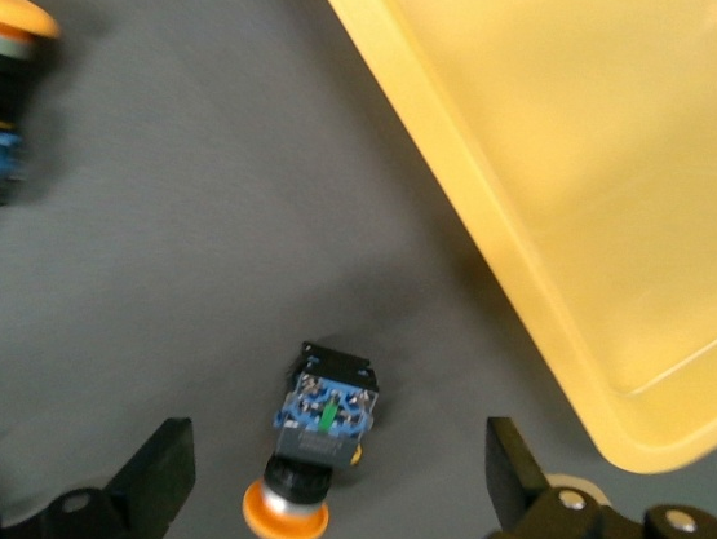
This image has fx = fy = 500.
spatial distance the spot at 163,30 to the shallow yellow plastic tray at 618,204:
19 centimetres.
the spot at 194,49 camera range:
18 centimetres.
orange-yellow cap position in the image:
283,521
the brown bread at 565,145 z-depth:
Not in view.
